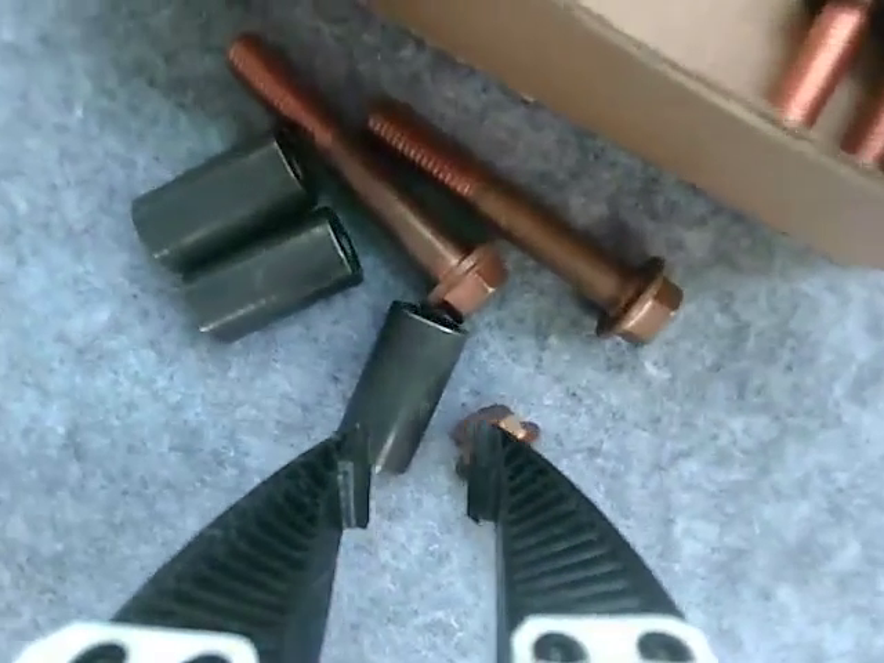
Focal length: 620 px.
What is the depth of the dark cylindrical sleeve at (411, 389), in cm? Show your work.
True size ≈ 1.8 cm
Edges: (364, 369), (439, 401)
Size in the image = √((439 − 364)² + (401 − 369)²) = 82 px
Distance = focal length × true size / size in the image = 620 × 1.8 / 82 = 13.6 cm
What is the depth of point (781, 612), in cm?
14.9
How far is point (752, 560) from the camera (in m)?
0.148
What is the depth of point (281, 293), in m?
0.132
